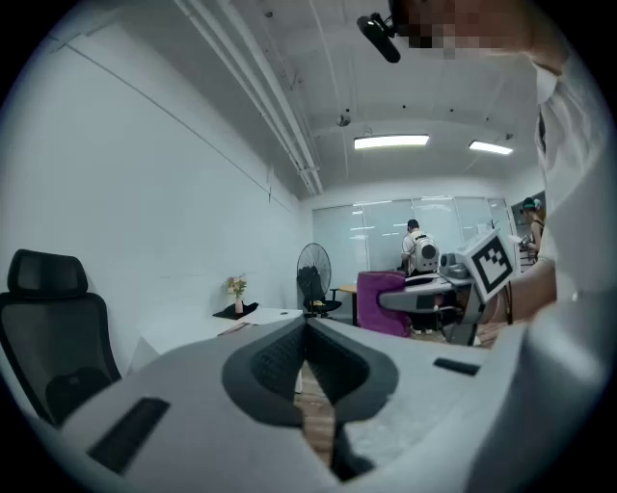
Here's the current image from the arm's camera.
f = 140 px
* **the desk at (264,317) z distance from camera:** 97 centimetres.
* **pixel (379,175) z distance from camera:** 286 centimetres.
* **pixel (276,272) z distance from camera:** 199 centimetres.
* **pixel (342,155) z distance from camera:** 293 centimetres.
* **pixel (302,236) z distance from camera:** 319 centimetres.
